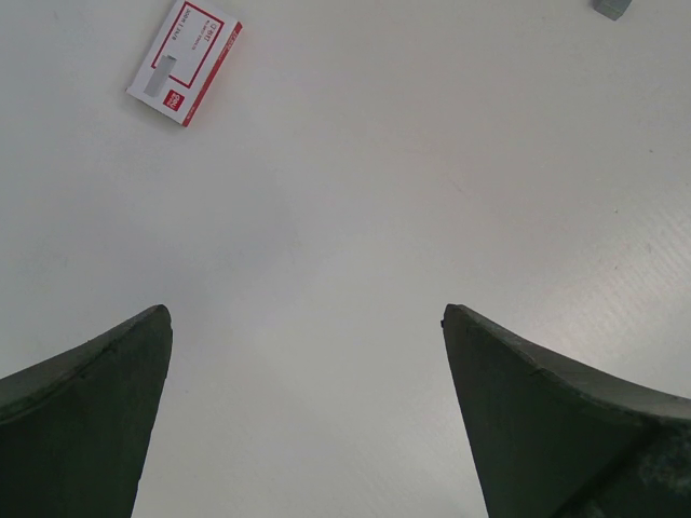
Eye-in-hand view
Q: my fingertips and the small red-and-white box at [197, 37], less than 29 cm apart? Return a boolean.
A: true
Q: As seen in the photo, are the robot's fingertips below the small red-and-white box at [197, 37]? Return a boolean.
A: true
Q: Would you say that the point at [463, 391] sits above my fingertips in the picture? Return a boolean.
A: false
